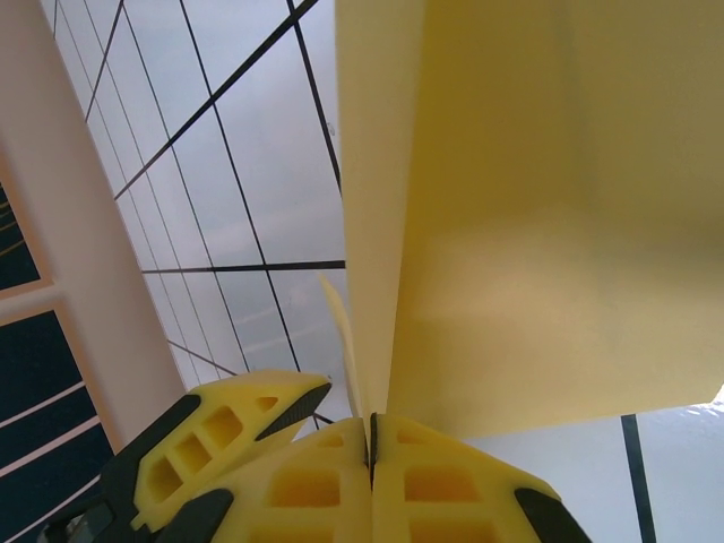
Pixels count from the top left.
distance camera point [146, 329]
around 63 centimetres
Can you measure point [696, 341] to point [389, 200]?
around 10 centimetres
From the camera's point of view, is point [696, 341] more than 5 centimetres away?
yes
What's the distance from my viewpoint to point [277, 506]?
around 6 centimetres
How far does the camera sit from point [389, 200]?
around 16 centimetres
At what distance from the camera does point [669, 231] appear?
around 10 centimetres
